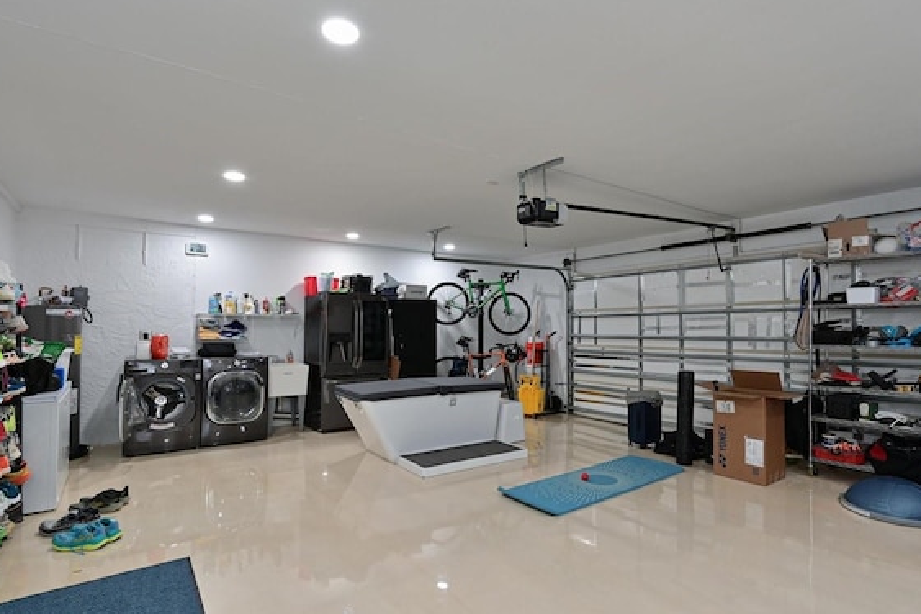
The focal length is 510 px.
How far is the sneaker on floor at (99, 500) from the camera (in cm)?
385.4
